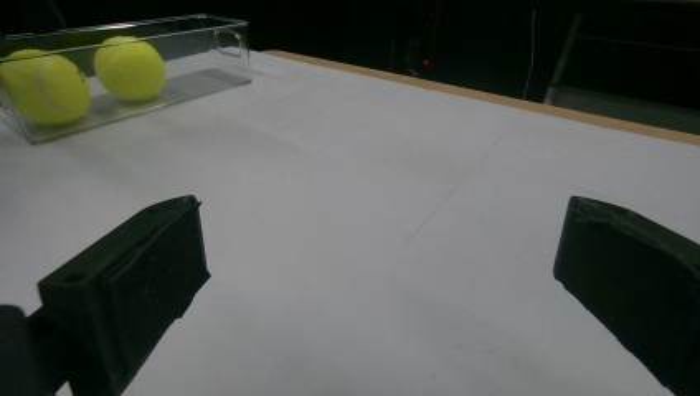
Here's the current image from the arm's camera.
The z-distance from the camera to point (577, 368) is 6in.
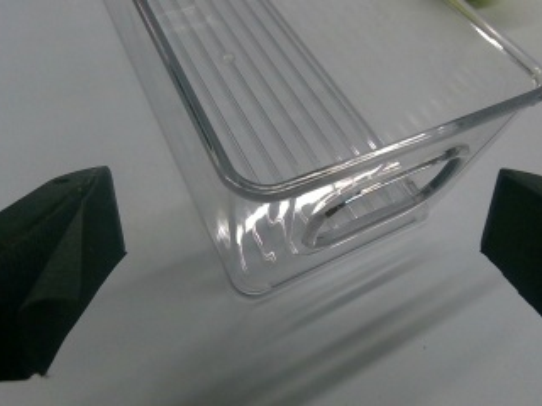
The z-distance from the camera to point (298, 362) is 5in.
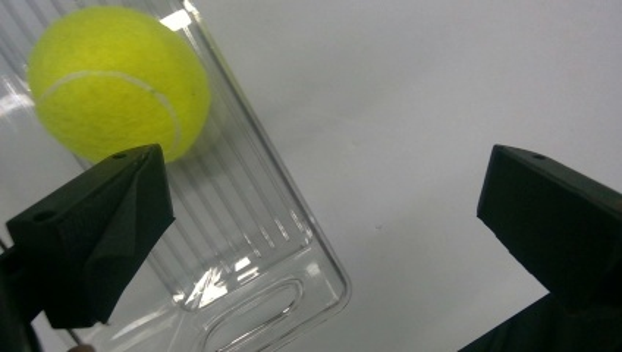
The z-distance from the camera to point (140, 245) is 3in.
